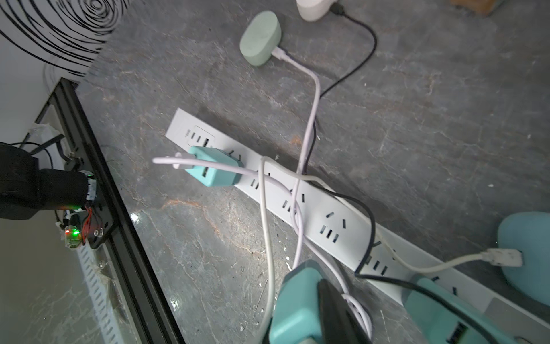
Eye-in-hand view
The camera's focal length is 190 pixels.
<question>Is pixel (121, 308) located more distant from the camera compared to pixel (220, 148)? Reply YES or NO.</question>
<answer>YES</answer>
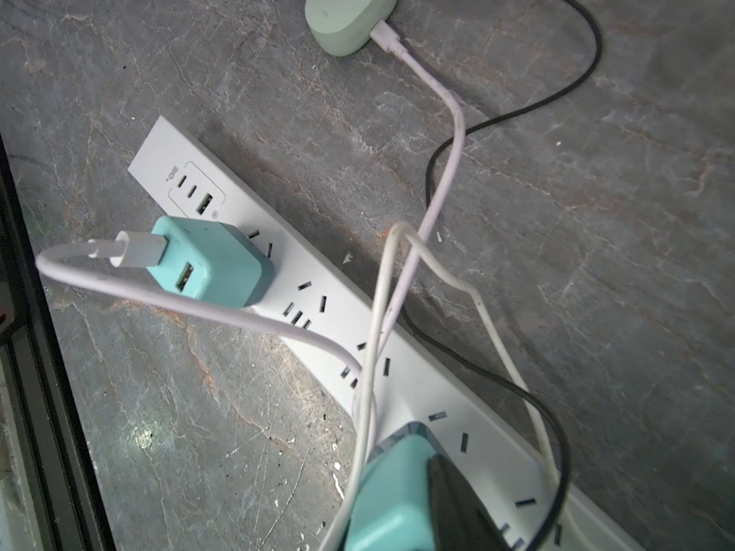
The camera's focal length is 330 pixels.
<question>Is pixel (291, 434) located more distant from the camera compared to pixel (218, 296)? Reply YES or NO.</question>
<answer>YES</answer>
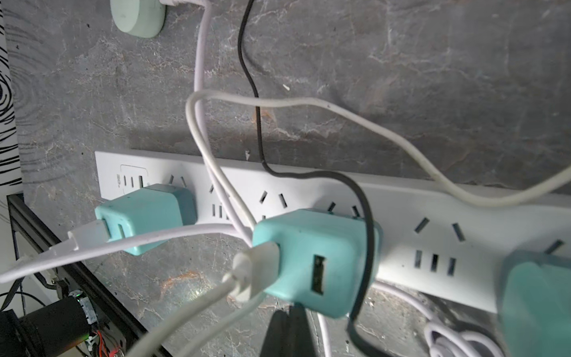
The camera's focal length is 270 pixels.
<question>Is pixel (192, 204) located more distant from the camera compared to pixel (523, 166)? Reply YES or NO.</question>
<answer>YES</answer>
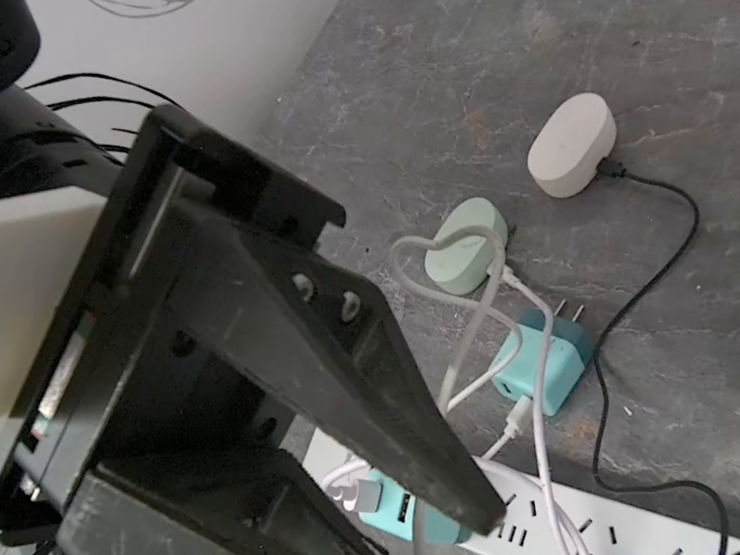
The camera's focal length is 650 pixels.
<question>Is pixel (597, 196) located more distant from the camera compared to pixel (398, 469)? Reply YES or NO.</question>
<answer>YES</answer>
